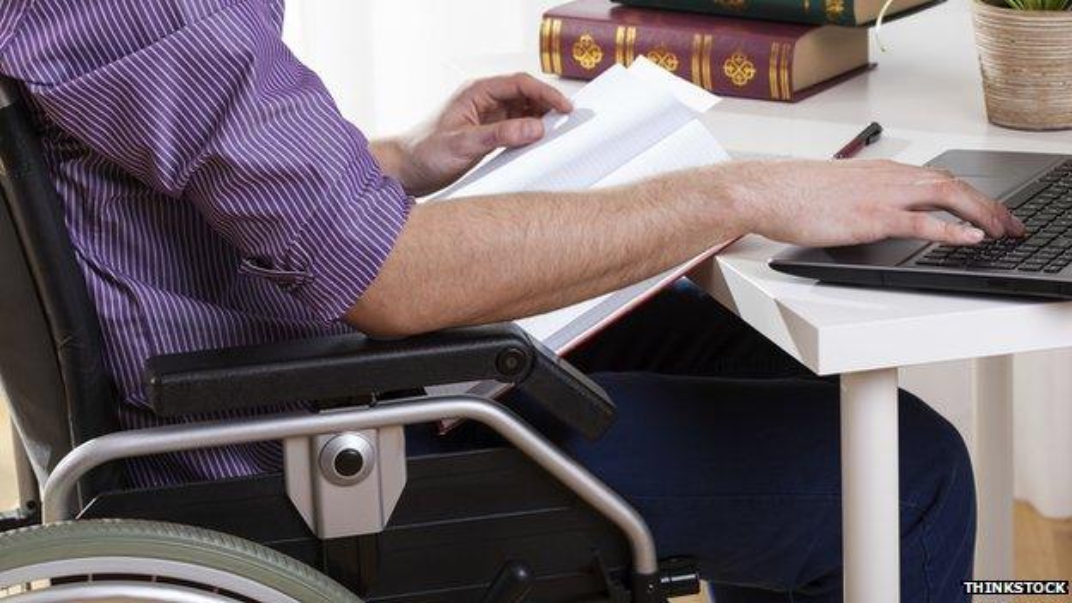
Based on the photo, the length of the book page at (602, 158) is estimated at 0.3 m.
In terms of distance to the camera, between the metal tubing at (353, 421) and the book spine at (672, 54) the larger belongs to the book spine.
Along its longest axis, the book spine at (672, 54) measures 0.2 m.
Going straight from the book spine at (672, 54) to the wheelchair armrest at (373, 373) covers 0.7 m.
